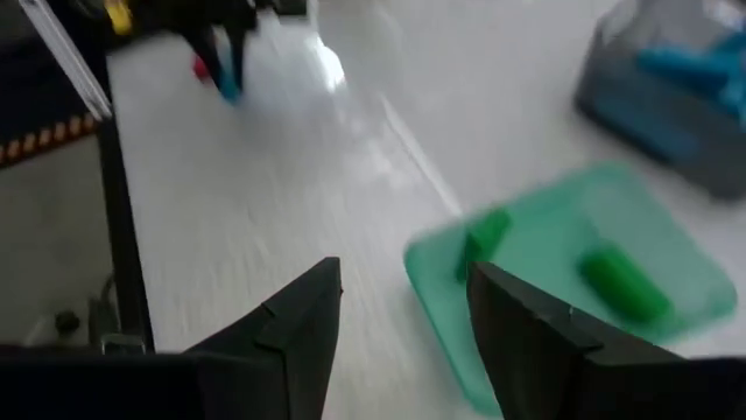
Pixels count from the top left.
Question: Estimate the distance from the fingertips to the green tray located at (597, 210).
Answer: 0.299 metres.

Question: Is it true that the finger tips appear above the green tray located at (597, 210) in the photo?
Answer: No.

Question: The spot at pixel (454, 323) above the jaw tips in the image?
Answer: No.

